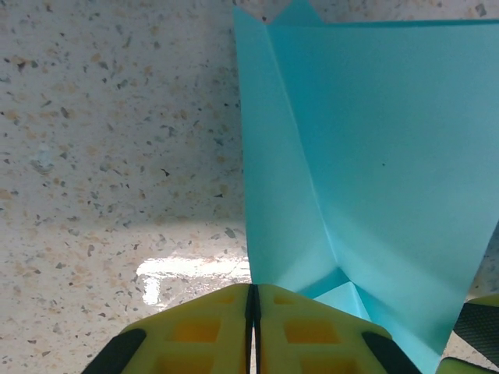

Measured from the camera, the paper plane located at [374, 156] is 4.6 inches away.
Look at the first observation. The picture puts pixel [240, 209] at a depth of 4.7 inches.
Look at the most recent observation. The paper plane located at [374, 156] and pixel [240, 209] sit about 2.2 inches from each other.
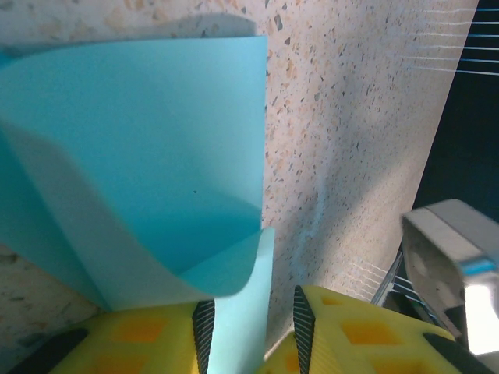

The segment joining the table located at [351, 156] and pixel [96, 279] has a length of 6.1 inches.
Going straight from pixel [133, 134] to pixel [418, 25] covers 9.1 inches.
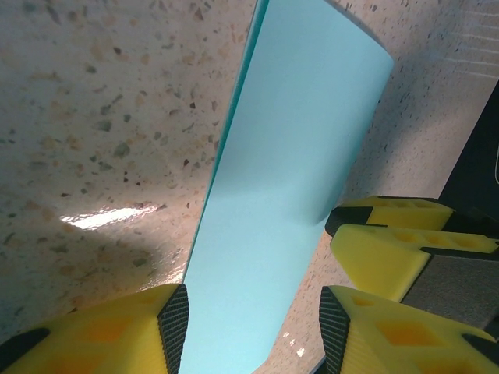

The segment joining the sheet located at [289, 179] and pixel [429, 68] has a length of 5.7 inches.
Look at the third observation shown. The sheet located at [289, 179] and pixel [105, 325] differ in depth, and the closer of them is pixel [105, 325].
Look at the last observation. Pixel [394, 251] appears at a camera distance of 4.8 inches.
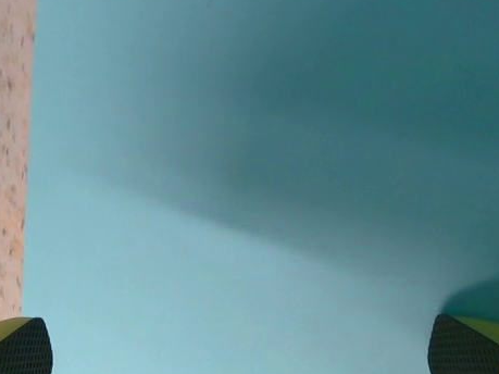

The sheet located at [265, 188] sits 4.3 inches from the camera.
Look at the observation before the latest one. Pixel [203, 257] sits 4.2 inches from the camera.
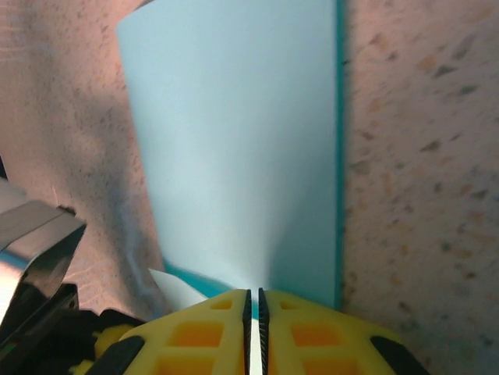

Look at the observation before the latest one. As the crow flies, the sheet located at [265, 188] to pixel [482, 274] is 2.0 inches.
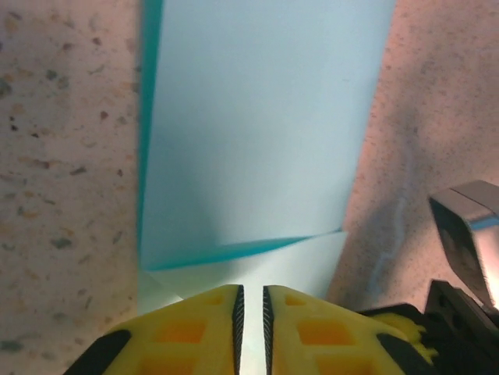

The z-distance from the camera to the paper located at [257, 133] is 3.9 inches.
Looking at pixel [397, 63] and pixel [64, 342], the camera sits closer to pixel [64, 342].
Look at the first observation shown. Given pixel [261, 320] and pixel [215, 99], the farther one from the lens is pixel [215, 99].
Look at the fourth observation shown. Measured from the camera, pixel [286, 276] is 4.4 inches away.
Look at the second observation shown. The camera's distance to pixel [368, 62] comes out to 6.2 inches.
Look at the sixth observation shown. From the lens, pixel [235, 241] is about 4.2 inches away.
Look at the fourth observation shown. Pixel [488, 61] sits 3.2 inches from the camera.
